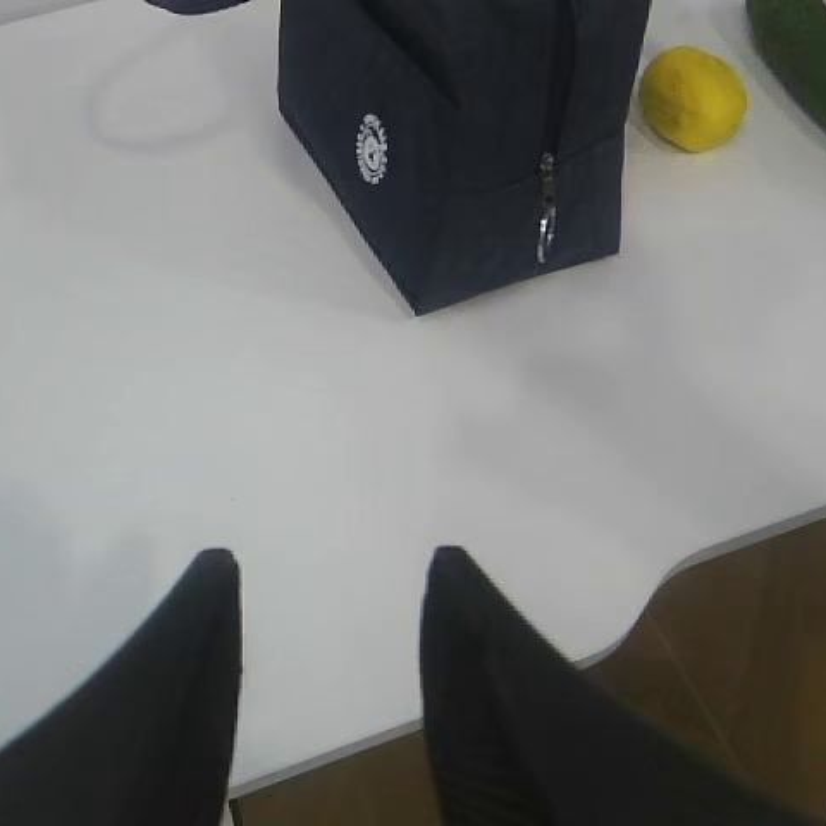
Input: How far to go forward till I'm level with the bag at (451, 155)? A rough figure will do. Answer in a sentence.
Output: It's 12 in.
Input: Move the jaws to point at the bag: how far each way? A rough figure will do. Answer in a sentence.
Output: That's 2 in right and 1 in up.
